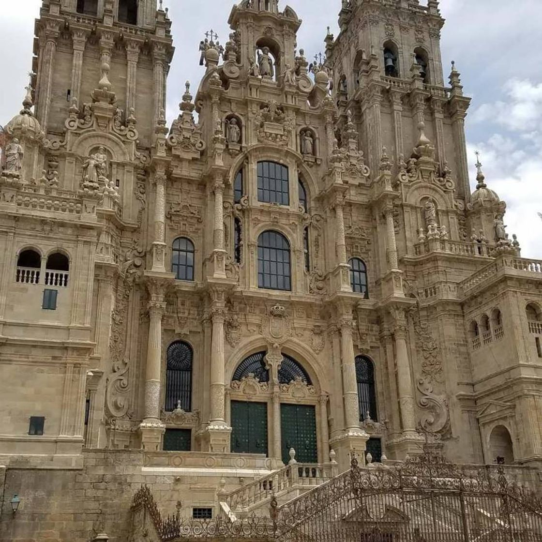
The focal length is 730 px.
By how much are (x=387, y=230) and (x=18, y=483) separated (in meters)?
20.7

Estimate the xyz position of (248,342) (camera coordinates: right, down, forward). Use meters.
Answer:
(-0.97, 3.07, 31.23)

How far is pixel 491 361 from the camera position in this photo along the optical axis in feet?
101

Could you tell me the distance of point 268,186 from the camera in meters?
34.4

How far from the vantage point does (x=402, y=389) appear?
31641 mm

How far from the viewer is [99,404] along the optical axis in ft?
87.0

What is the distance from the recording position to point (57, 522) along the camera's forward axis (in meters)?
20.5

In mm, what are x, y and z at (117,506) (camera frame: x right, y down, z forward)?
(-4462, 6873, 21125)

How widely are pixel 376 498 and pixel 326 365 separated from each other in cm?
1403

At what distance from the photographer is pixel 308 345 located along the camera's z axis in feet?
106

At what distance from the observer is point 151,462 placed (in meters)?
22.9

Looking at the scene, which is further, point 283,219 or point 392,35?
point 392,35

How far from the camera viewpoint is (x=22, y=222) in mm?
23672

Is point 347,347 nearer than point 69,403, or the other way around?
point 69,403

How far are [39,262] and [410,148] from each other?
22.2 meters

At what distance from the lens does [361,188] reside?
119 ft

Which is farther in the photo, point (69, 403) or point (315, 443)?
point (315, 443)

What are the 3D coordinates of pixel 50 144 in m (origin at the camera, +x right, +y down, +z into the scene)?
(-9.56, -5.46, 31.39)

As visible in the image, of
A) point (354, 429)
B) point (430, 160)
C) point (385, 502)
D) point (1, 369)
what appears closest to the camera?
point (385, 502)

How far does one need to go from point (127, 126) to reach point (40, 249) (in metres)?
11.2

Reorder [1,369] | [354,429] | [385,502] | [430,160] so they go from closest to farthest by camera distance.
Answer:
[385,502], [1,369], [354,429], [430,160]

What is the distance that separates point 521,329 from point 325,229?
10.3 metres

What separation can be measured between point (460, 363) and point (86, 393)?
16.3 metres
